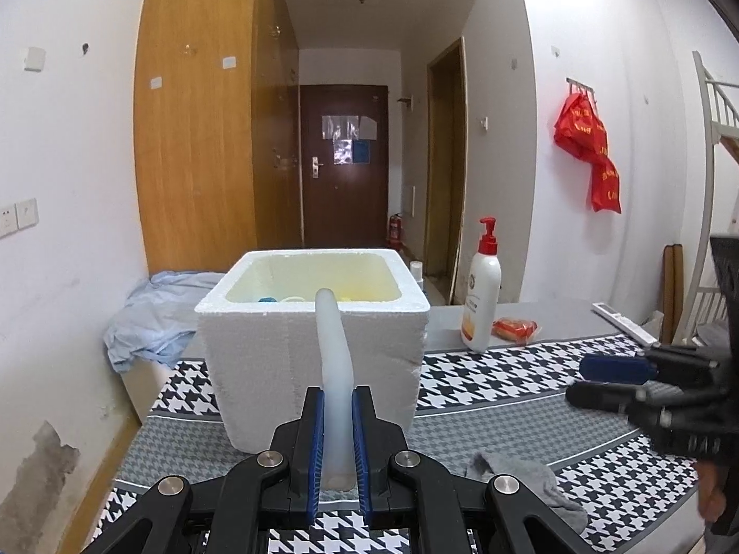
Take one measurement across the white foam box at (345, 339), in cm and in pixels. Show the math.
Actual size ≈ 17.4 cm
Endpoints: (205, 359), (426, 328)
Apparent size = sqrt((426 - 205)^2 + (359 - 328)^2) = 223 px
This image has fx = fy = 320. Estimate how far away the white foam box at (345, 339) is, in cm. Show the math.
Depth = focal length * actual size / apparent size = 320 * 17.4 / 223 = 25.0 cm
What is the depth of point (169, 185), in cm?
126.2
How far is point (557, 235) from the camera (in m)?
1.30
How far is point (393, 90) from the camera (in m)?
3.16
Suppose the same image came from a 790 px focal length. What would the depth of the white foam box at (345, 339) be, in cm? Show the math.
Depth = focal length * actual size / apparent size = 790 * 17.4 / 223 = 61.6 cm
